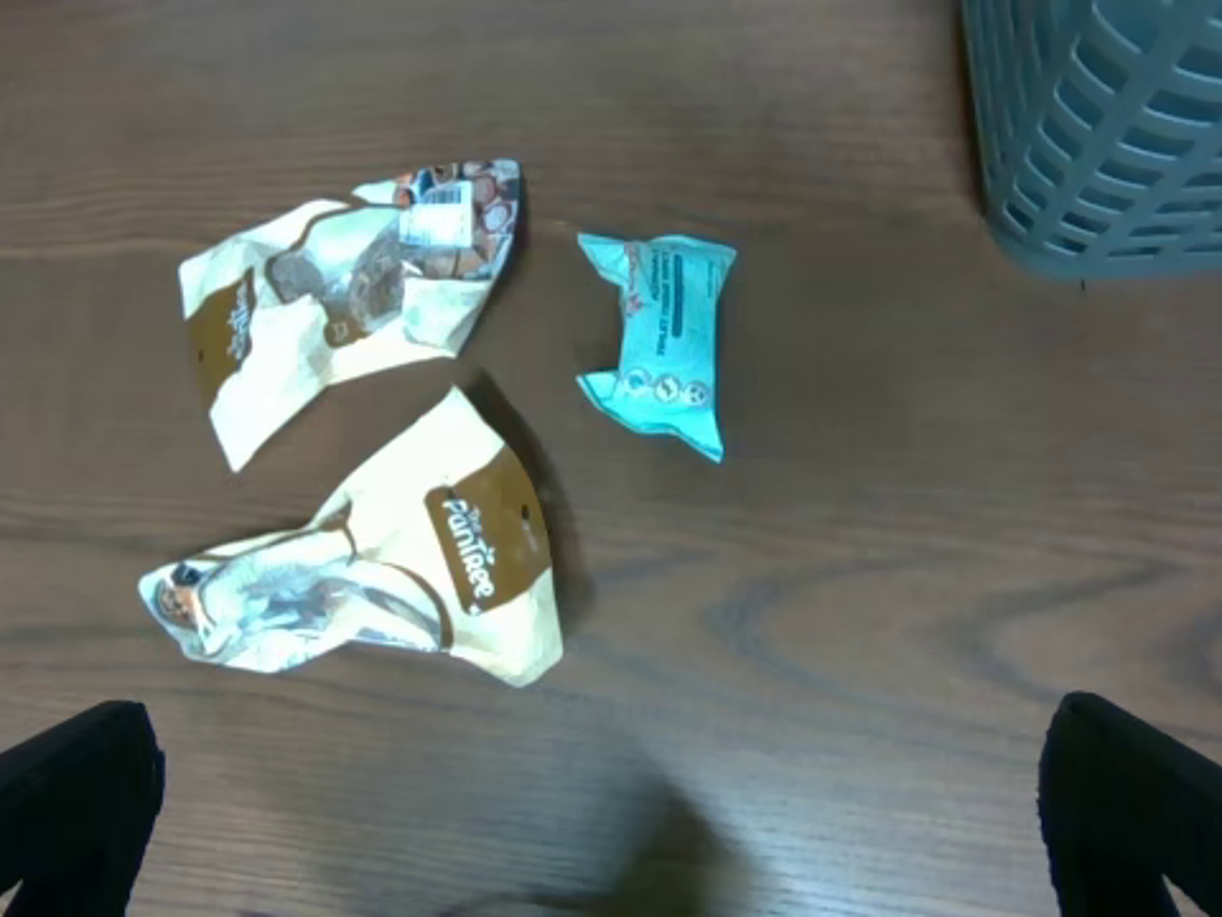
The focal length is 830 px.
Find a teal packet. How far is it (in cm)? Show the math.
Location: (658, 393)
Opposite edges: (644, 435), (657, 239)
Size in pixels = √((657 − 644)² + (435 − 239)²) = 196 px
Real size ≈ 10.5 cm
Distance = focal length × real size ÷ size in pixels = 830 × 10.5 ÷ 196 = 44.5 cm
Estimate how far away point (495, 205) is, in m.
0.47
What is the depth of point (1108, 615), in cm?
38.3
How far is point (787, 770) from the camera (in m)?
0.39
